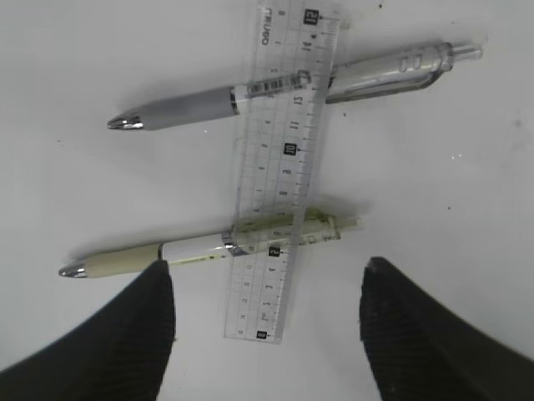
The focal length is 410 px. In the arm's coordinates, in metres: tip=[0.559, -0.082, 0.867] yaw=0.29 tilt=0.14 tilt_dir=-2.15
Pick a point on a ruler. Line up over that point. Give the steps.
Ruler: at (297, 29)
Where the gripper would land: (277, 172)
Gap right in the image: about 0.006 m
Gap up in the image: about 0.056 m
Image right, in the arm's axes = (cos(yaw), sin(yaw)) = (cos(0.29), sin(0.29)) = (0.958, 0.286)
Image up, in the arm's axes = (-sin(yaw), cos(yaw)) = (-0.286, 0.958)
Move = gap right * image right + gap up * image up = 0.006 * (0.958, 0.286) + 0.056 * (-0.286, 0.958) = (-0.010, 0.055) m
Goal = tip + move = (0.559, -0.082) + (-0.010, 0.055) = (0.549, -0.027) m
Length of the move = sqrt((-0.010)^2 + 0.055^2) = 0.056 m
Lined up to begin with (within 0.02 m)? 0.056 >= 0.02, so no
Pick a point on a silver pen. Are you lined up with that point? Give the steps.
Silver pen: at (412, 70)
Where the gripper would land: (277, 172)
Gap right in the image: about 0.050 m
Gap up in the image: about 0.042 m
Image right, in the arm's axes = (cos(yaw), sin(yaw)) = (cos(0.29), sin(0.29)) = (0.958, 0.286)
Image up, in the arm's axes = (-sin(yaw), cos(yaw)) = (-0.286, 0.958)
Move = gap right * image right + gap up * image up = 0.050 * (0.958, 0.286) + 0.042 * (-0.286, 0.958) = (0.036, 0.055) m
Goal = tip + move = (0.559, -0.082) + (0.036, 0.055) = (0.595, -0.027) m
Length of the move = sqrt(0.036^2 + 0.055^2) = 0.066 m
Lined up (within 0.02 m)? 0.066 >= 0.02, so no
